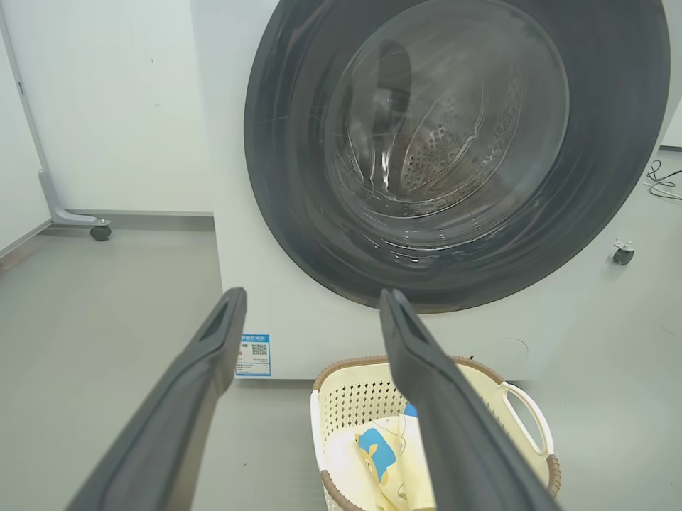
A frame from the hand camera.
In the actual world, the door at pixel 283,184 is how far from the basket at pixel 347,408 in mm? Approx. 365 millimeters.
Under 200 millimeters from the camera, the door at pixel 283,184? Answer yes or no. No.
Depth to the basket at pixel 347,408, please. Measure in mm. Approx. 561 millimeters.
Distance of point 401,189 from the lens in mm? Approx. 503 millimeters.
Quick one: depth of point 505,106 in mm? Approx. 446 millimeters.
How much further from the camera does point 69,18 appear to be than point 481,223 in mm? Approx. 303 millimeters.
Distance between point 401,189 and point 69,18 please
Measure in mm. Approx. 1007 millimeters.
